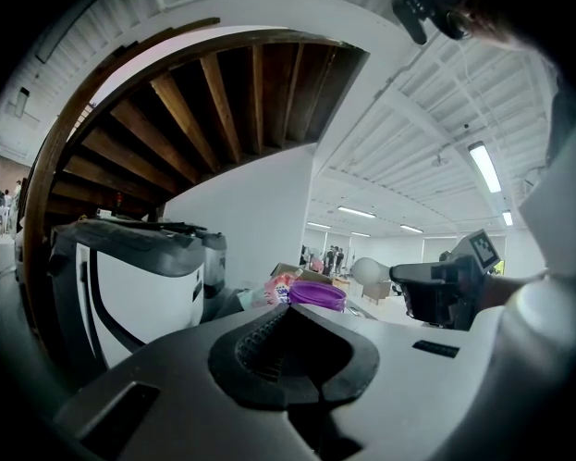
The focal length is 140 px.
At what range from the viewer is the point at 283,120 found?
1131 millimetres

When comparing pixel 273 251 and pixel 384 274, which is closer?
pixel 384 274

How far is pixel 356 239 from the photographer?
4.900 m

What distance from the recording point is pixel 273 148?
5.115 ft

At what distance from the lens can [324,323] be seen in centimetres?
7.2

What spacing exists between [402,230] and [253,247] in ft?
17.178

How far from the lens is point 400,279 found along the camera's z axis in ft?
0.564

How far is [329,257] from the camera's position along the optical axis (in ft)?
15.163

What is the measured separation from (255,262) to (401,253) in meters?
5.429

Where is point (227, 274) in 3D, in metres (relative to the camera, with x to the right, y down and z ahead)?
(-0.680, 0.496, 1.470)

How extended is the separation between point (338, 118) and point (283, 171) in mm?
840

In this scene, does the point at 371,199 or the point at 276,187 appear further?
the point at 371,199

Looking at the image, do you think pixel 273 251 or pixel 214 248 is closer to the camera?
pixel 214 248

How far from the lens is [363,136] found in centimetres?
147.5

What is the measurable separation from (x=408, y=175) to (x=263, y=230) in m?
2.603

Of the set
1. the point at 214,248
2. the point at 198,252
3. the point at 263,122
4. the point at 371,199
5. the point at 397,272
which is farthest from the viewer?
the point at 371,199

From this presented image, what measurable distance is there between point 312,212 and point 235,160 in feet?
10.156

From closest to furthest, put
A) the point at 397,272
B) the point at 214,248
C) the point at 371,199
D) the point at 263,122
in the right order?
the point at 397,272 → the point at 214,248 → the point at 263,122 → the point at 371,199

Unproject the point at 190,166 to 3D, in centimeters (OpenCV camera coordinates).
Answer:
(-101.8, -68.2, 122.7)

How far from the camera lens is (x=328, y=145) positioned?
1538 mm

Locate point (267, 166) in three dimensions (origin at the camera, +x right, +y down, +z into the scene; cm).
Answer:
(-24.2, -77.0, 158.2)

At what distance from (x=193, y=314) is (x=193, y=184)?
1.478 m

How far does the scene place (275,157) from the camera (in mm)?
1599
